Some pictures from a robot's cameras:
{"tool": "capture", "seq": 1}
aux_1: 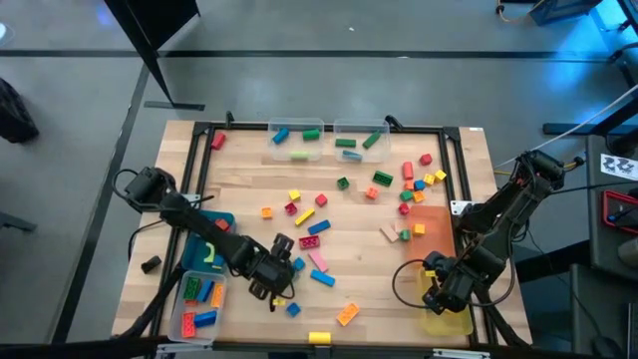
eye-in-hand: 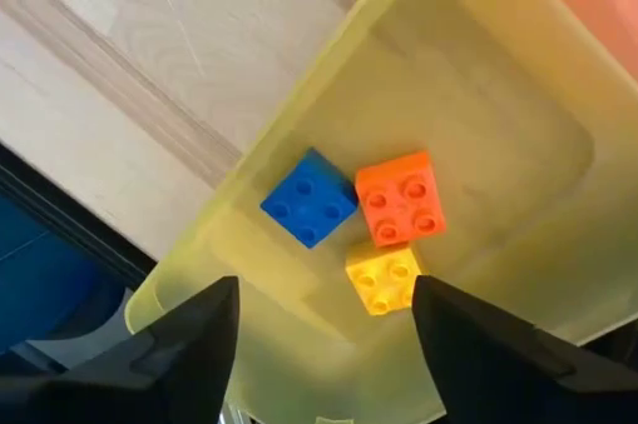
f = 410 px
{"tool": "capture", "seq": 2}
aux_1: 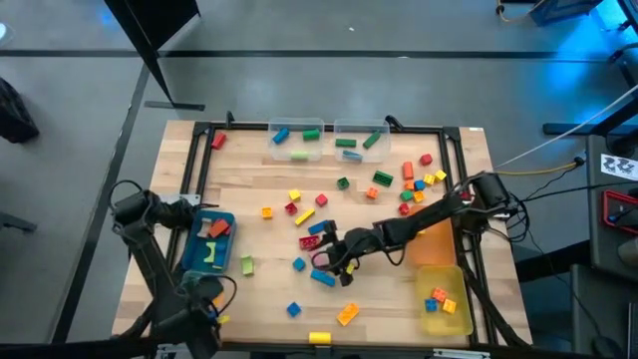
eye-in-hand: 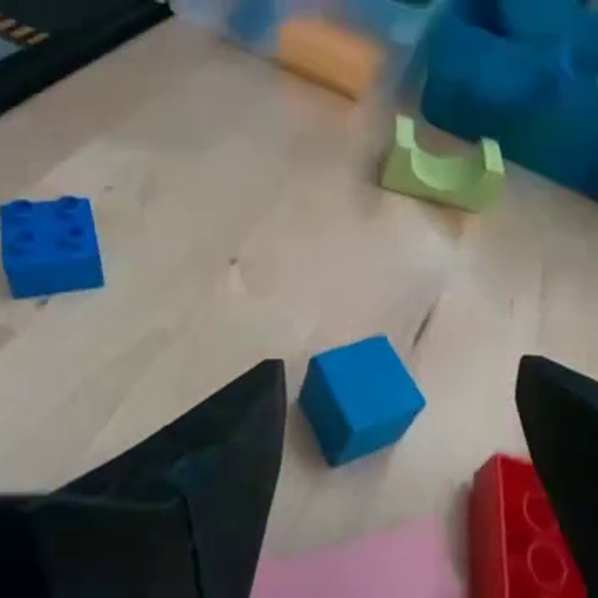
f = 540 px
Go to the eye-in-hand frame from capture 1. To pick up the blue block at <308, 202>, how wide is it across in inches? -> 1.2
